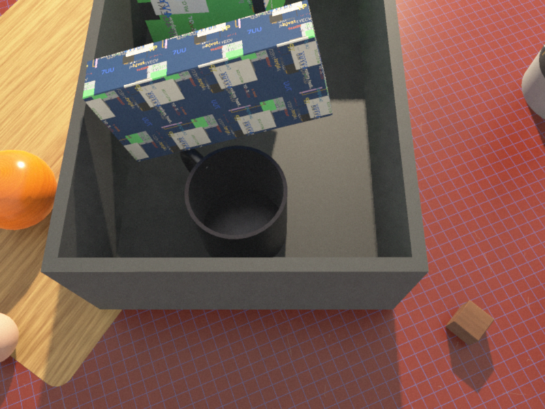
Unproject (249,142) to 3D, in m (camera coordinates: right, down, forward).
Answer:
(-0.023, -0.062, 0.512)

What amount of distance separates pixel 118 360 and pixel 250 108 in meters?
0.241

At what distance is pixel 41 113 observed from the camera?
535 millimetres

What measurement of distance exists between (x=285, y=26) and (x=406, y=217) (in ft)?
0.513

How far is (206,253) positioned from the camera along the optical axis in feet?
1.529

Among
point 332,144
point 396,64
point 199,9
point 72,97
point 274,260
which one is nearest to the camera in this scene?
point 274,260

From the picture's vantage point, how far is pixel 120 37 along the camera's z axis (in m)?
0.479

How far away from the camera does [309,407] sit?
1.359ft

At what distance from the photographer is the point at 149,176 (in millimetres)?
499

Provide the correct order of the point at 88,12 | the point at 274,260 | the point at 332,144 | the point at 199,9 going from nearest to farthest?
the point at 274,260 < the point at 199,9 < the point at 332,144 < the point at 88,12

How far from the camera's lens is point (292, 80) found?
1.206 feet

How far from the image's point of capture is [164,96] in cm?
36.9

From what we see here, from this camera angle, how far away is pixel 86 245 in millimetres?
394

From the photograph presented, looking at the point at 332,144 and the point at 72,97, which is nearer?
the point at 332,144

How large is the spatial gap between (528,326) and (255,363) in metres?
0.238

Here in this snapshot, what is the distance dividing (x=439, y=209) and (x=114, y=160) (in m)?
0.307

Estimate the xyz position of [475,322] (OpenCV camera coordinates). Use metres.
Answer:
(0.167, 0.097, 0.415)

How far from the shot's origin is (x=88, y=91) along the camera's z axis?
365 mm

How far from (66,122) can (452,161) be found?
1.306 ft

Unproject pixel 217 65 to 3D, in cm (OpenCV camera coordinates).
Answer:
(-3.8, -9.6, 34.9)

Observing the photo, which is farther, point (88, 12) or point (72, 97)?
point (88, 12)

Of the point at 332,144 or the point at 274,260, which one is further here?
the point at 332,144

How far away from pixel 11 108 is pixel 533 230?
54.2 cm
